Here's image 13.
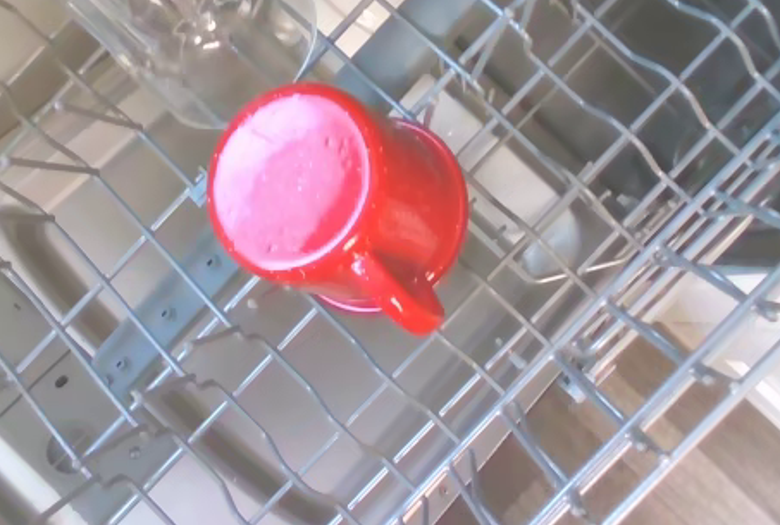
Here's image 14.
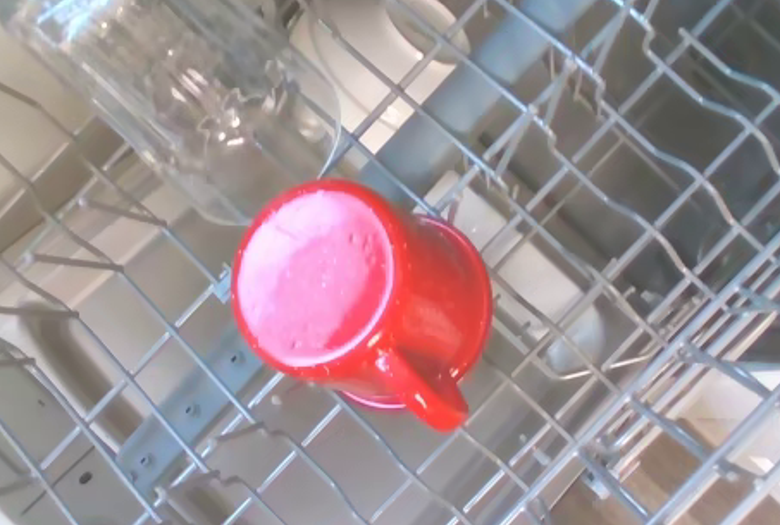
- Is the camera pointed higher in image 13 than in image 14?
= no
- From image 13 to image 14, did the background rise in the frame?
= no
